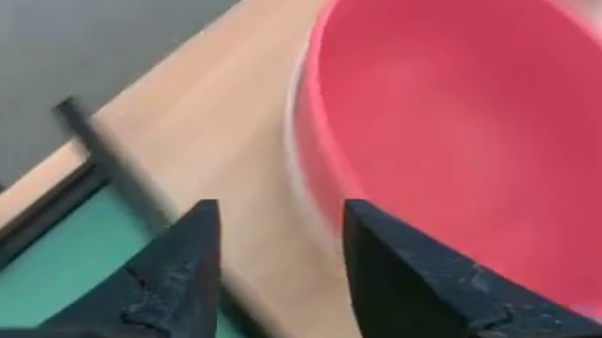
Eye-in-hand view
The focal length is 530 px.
[request] After a 60 mm push forward along its pointing axis, is the end effector still shy of the red bowl at column 491, row 144?
[reply] yes
[request] Quick one: lateral offset from the jaws to the red bowl at column 491, row 144 in mm?
[reply] 113 mm to the right
